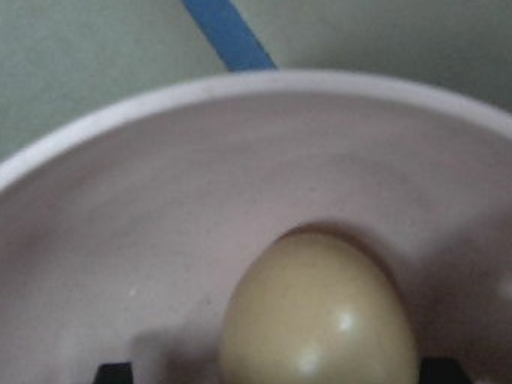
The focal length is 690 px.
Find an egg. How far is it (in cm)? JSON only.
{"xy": [317, 341], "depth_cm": 13.7}
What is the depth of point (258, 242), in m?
0.160
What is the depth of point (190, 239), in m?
0.158
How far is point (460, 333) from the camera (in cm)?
15.8
